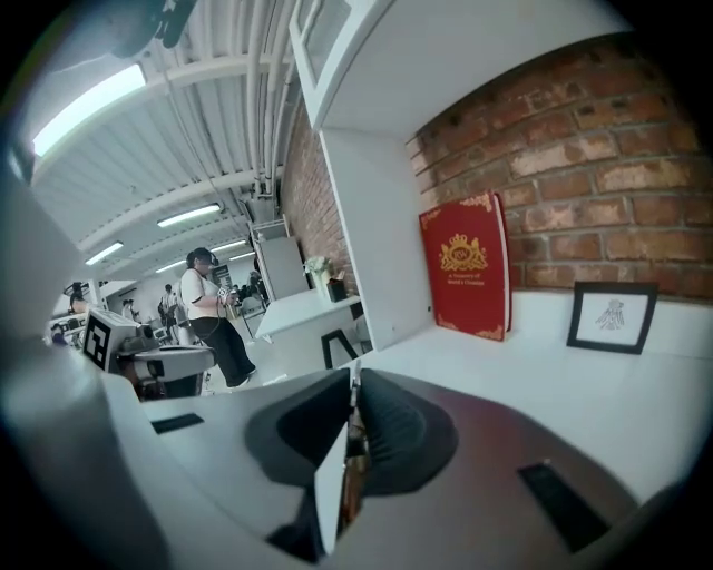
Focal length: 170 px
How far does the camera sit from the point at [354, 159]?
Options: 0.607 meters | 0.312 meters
0.312 meters
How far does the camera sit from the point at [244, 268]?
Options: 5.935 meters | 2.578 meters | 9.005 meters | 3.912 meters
3.912 meters
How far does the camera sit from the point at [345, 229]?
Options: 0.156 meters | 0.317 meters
0.317 meters
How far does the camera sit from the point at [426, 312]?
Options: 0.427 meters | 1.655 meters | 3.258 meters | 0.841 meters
0.427 meters
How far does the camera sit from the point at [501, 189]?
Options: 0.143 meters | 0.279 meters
0.279 meters
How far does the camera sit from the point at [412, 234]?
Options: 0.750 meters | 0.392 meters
0.392 meters
